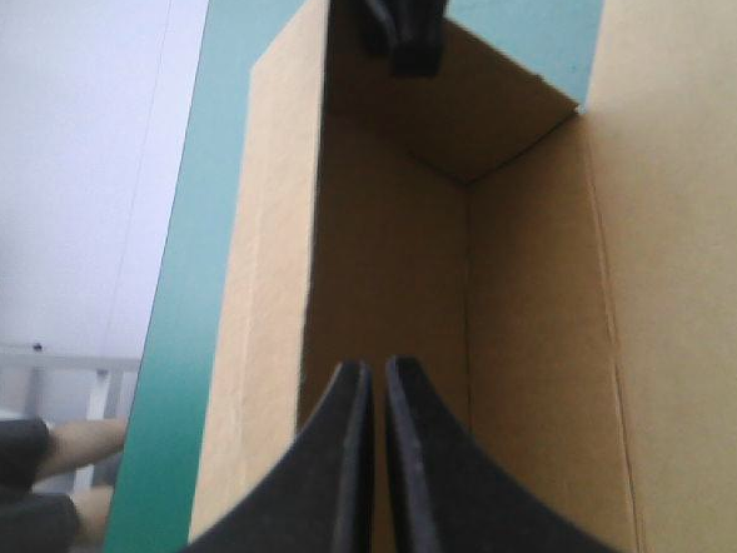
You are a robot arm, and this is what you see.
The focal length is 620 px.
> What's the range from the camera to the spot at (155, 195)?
The spot at (155, 195) has a depth from the camera of 230 centimetres.
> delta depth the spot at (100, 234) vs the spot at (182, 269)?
The distance from the camera to the spot at (100, 234) exceeds that to the spot at (182, 269) by 171 centimetres.
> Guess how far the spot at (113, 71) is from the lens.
The spot at (113, 71) lies at roughly 255 centimetres from the camera.
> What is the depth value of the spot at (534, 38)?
The spot at (534, 38) has a depth from the camera of 44 centimetres.
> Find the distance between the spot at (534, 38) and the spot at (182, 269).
From the spot at (534, 38) to the spot at (182, 269) it is 45 centimetres.
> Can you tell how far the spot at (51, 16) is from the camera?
Relative to the camera, the spot at (51, 16) sits at a depth of 295 centimetres.
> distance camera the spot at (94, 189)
The range from the camera to the spot at (94, 189) is 248 centimetres.
